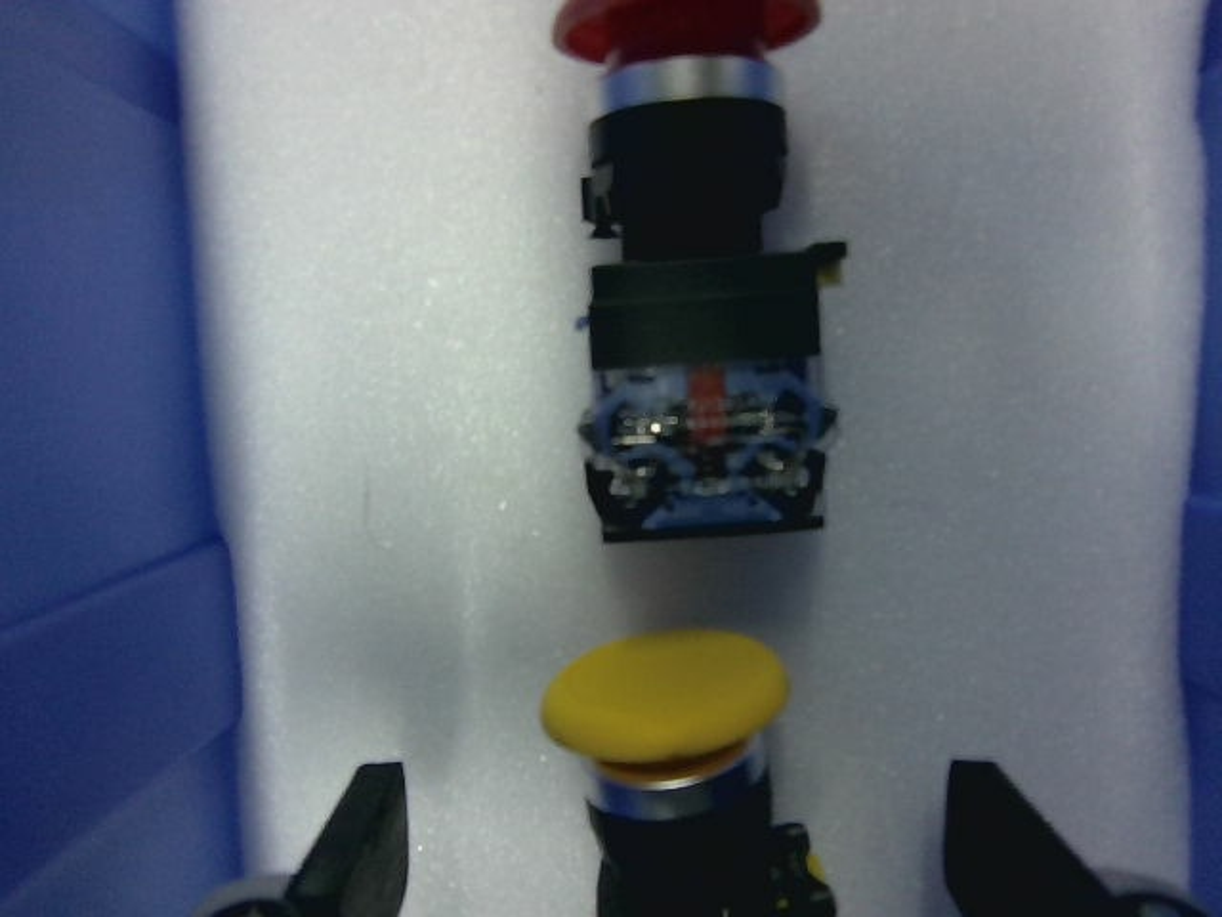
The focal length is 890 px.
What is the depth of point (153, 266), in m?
0.140
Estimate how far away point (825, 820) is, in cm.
16.0
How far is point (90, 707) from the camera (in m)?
0.121
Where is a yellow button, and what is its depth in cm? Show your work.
Pixel: (673, 696)
Edge pixels: (543, 713), (787, 680)
Span in pixels = sqrt((787 - 543)^2 + (713 - 680)^2) = 246 px
Actual span: about 3.8 cm
Depth = focal length * actual span / span in pixels = 890 * 3.8 / 246 = 13.7 cm
